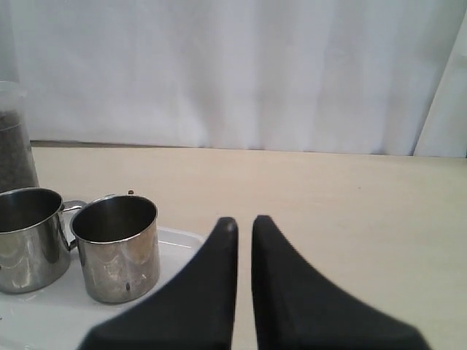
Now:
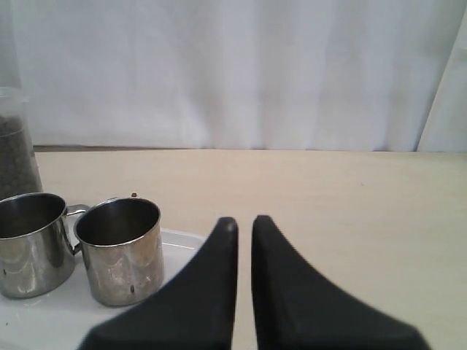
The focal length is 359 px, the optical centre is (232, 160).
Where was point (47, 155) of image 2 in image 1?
[44, 150]
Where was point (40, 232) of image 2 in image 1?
[36, 228]
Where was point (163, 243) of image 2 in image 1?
[160, 242]
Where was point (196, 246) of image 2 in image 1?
[194, 246]
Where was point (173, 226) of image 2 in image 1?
[170, 224]
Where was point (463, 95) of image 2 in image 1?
[461, 101]
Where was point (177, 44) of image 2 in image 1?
[177, 42]
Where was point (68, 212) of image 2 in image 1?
[65, 208]
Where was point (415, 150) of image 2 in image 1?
[412, 154]
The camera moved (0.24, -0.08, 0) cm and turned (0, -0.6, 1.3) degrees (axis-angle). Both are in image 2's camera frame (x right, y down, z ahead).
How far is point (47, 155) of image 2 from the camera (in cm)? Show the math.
Match in image 1: (44, 150)
Lens distortion: small
With the camera's turn undone = (44, 150) rotated by (0, 0.6, -1.3) degrees = (49, 154)
Disparity in x = 49 - 47 = 2 px, too small to triangulate
Depth ~ 70.5 cm
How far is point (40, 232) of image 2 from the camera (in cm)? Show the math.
Match in image 1: (36, 228)
Lens distortion: small
With the camera's turn undone = (36, 228) rotated by (0, 0.6, -1.3) degrees = (42, 232)
Disparity in x = 42 - 40 = 2 px, too small to triangulate
Depth ~ 35.8 cm
